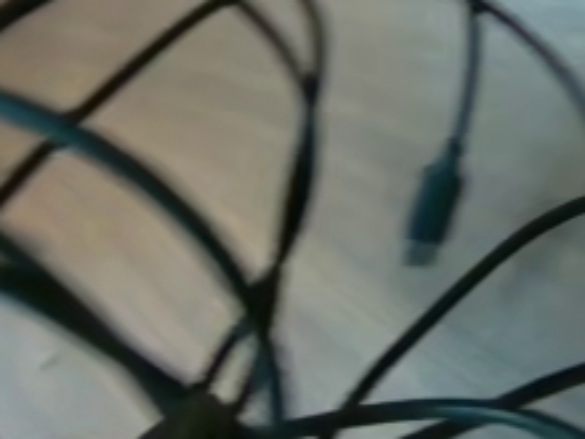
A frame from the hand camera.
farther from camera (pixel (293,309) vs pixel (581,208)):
pixel (293,309)
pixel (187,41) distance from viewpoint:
18.3 inches
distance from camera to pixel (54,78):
24.7 inches
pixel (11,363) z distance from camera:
27.5 inches
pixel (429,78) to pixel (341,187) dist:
2.6 inches
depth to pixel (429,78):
12.1 inches
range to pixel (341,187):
14.0 inches
